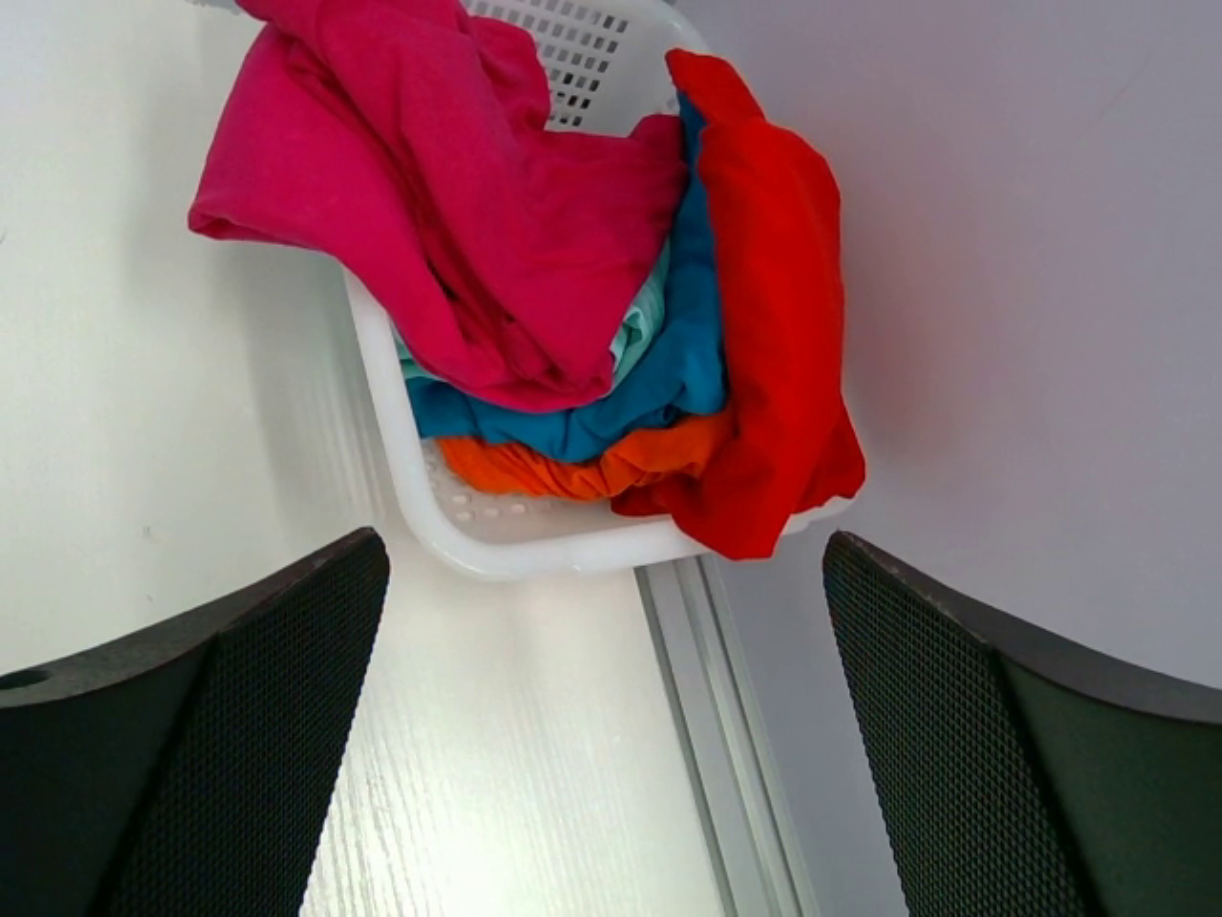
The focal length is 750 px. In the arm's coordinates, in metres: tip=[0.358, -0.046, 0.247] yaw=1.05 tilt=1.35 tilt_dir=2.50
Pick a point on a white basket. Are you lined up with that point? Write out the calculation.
White basket: at (604, 48)
Where the gripper would land if lowered vertically: (363, 695)
Offset right in the picture: about 0.079 m
Offset up in the picture: about 0.396 m
Picture right, in the arm's axes = (cos(yaw), sin(yaw)) = (cos(1.05), sin(1.05)) = (0.498, 0.867)
Picture up, in the arm's axes = (-sin(yaw), cos(yaw)) = (-0.867, 0.498)
Move = offset right * picture right + offset up * picture up = 0.079 * (0.498, 0.867) + 0.396 * (-0.867, 0.498) = (-0.304, 0.266) m
Goal = tip + move = (0.358, -0.046) + (-0.304, 0.266) = (0.054, 0.220) m
Length of the move = sqrt((-0.304)^2 + 0.266^2) = 0.404 m
Lined up (within 0.02 m)? 0.404 >= 0.02, so no
